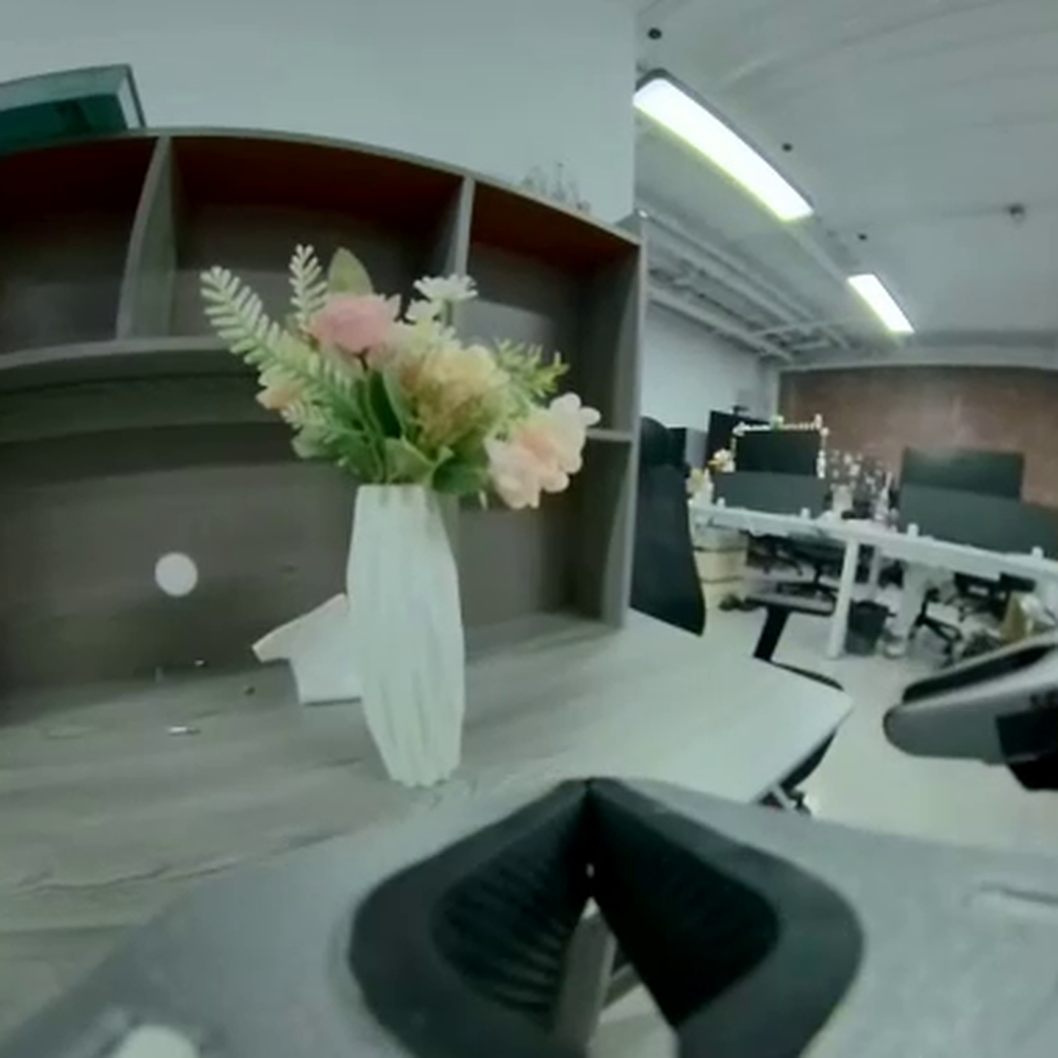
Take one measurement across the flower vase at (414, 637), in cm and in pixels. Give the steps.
Actual size ≈ 7.1 cm
Endpoints: (351, 637), (465, 637)
Apparent size = 465 - 351 = 114 px
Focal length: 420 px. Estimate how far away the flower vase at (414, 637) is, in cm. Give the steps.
Distance = focal length · actual size / apparent size = 420 · 7.1 / 114 = 26.2 cm
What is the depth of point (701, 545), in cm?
289.3
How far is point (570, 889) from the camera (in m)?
0.093
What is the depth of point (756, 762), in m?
0.310
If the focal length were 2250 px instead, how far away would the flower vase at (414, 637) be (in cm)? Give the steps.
Distance = focal length · actual size / apparent size = 2250 · 7.1 / 114 = 140.1 cm
